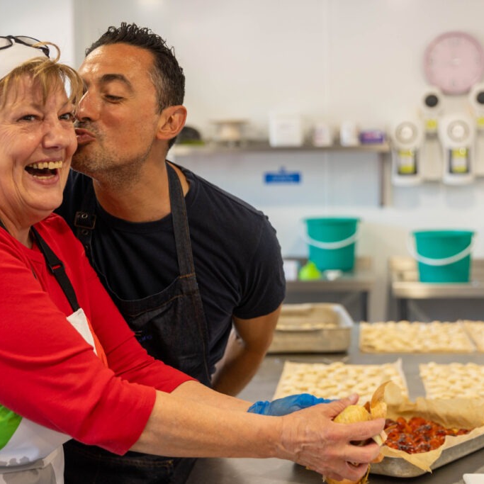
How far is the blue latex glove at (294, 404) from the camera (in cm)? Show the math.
Opposite edges: (249, 412), (325, 398)
True span ≈ 15.7 cm
Span in the image = √((325 - 249)² + (412 - 398)²) = 77 px
Focal length ≈ 740 px
Distance = focal length × true span / span in the image = 740 × 15.7 / 77 = 150.9 cm
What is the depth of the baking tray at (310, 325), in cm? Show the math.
Opposite edges: (275, 327), (353, 327)
True span ≈ 28.8 cm
Span in the image = 353 - 275 = 78 px
Distance = focal length × true span / span in the image = 740 × 28.8 / 78 = 273.2 cm
